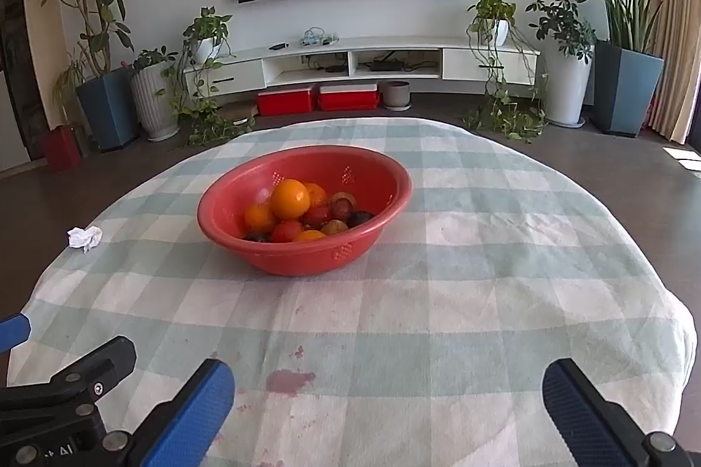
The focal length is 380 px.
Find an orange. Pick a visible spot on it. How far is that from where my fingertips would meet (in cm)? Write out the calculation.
Where the fingertips would meet: at (390, 358), depth ~ 12.9 cm
Orange: at (288, 201), depth ~ 33.8 cm
Forward = object depth - fingertip depth = 33.8 - 12.9 = 20.9 cm
Right of the fingertips ~ -9.2 cm
Down from the fingertips ~ -8.6 cm
Total distance = sqrt(forward**2 + right**2 + down**2) = sqrt(20.9**2 + (-9.2)**2 + (-8.6)**2) = 24.4 cm
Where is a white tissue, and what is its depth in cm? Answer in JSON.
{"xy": [91, 236], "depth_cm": 35.7}
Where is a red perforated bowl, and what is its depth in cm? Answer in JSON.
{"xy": [373, 179], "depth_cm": 38.1}
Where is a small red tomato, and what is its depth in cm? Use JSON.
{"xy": [285, 231], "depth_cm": 32.6}
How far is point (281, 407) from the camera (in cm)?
22.4
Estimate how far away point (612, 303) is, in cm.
27.7
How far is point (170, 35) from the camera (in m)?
1.868
